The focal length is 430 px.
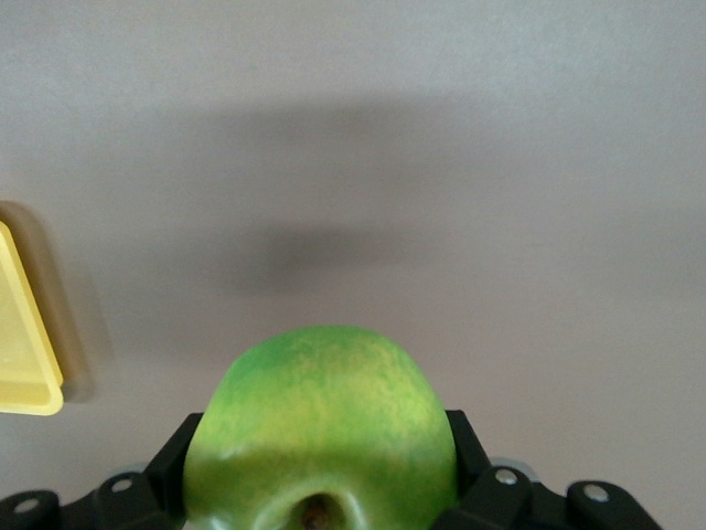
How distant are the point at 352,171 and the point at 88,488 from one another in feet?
1.998

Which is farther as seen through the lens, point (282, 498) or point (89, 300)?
point (89, 300)

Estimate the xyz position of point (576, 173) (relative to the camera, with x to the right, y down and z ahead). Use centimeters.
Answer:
(18.2, -7.7, 35.0)

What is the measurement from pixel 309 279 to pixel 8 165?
0.323 m

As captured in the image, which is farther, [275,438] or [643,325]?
[643,325]

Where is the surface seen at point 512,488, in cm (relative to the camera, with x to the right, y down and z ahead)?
(3.8, 5.3, 10.2)

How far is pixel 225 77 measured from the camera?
1.184 ft

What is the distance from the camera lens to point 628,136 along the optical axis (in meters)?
0.334

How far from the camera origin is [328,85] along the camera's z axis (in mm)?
352

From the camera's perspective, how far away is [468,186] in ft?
1.205

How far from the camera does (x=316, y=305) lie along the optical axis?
435mm

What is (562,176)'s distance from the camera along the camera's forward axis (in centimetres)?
35.3

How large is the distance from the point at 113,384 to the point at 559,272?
523 mm

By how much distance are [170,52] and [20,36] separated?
5.46 inches

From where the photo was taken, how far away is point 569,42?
0.315m

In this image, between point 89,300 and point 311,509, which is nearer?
point 311,509

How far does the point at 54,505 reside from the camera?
0.100m
